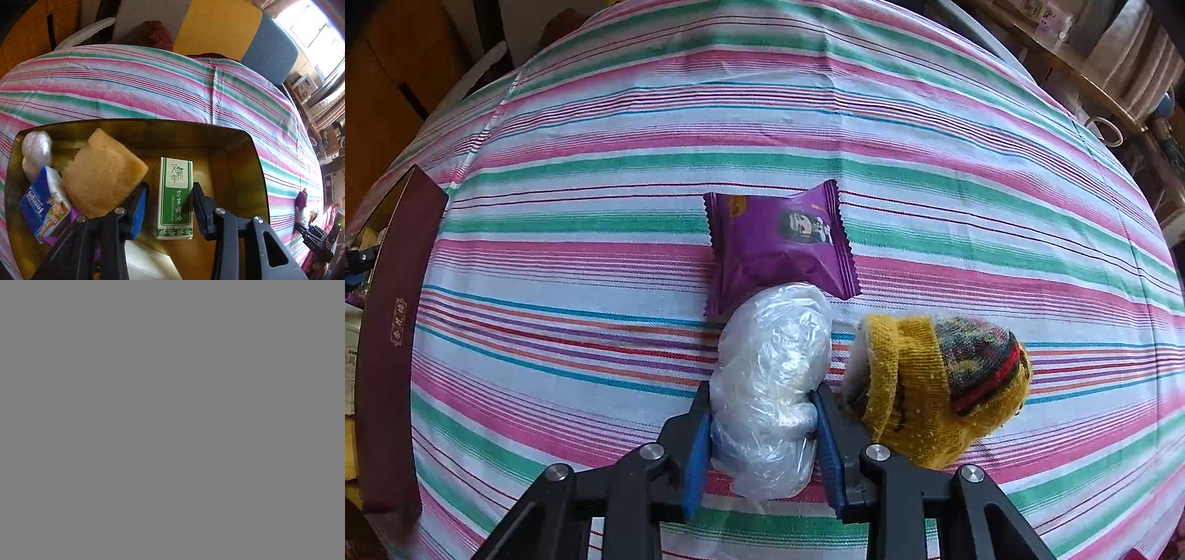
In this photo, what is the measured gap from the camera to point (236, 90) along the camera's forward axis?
0.246 metres

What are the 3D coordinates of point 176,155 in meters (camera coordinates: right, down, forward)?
(0.008, 0.006, 0.159)

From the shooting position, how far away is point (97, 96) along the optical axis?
6.53 inches

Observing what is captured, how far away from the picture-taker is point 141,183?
110mm

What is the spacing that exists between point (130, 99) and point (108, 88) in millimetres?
45

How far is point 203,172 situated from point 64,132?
166 millimetres

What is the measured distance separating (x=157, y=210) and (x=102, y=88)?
18.9 centimetres

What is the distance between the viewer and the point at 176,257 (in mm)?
113

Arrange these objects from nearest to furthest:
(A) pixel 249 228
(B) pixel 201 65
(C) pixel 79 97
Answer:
(A) pixel 249 228
(C) pixel 79 97
(B) pixel 201 65

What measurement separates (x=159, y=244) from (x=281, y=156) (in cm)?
31.4

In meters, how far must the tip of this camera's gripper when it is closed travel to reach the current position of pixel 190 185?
0.028

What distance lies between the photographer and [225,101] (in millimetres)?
229

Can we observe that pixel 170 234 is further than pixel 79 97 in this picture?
No

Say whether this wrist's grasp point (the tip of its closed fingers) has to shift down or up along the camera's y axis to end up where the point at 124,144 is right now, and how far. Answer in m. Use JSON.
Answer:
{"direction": "up", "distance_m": 0.041}

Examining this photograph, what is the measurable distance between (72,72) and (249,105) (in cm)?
38.3

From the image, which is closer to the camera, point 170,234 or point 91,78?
point 170,234

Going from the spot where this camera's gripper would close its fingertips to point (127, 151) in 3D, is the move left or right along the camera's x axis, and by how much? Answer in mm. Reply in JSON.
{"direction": "left", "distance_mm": 35}

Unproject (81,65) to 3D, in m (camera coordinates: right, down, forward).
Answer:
(-0.180, -0.173, 0.182)

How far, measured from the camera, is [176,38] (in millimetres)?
521

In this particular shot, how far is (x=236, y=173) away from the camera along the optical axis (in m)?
0.150

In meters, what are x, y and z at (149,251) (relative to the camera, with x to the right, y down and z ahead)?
(-0.021, 0.107, 0.109)

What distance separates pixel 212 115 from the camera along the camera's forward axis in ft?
0.676

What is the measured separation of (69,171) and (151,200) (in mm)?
78

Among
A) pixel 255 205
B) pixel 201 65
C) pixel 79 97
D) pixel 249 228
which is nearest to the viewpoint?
pixel 249 228

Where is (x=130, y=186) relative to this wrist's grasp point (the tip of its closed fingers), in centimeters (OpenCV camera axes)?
(-3.1, -0.6, -3.2)

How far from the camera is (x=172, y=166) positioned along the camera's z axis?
0.111 m

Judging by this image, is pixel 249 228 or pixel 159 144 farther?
pixel 159 144
